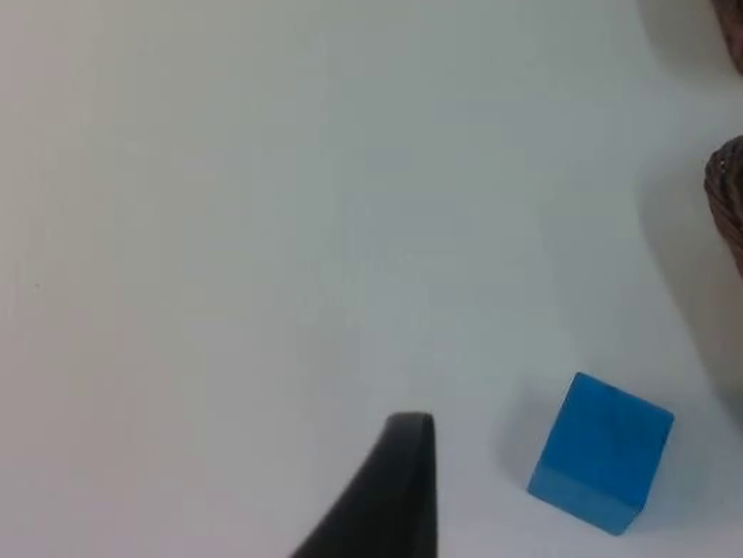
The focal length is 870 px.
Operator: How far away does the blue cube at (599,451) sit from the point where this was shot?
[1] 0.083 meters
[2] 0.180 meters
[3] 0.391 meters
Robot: 3
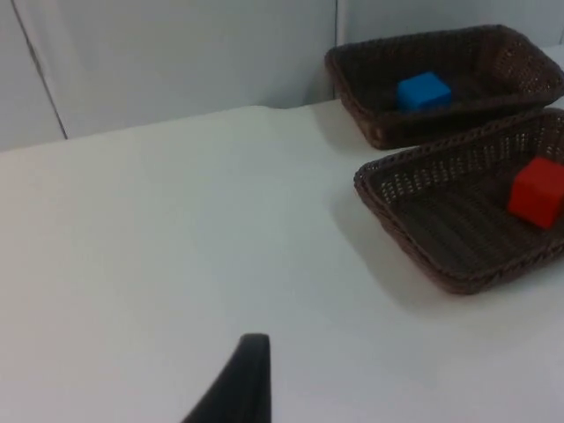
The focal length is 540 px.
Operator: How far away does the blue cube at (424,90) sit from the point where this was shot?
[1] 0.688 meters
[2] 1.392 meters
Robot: 1
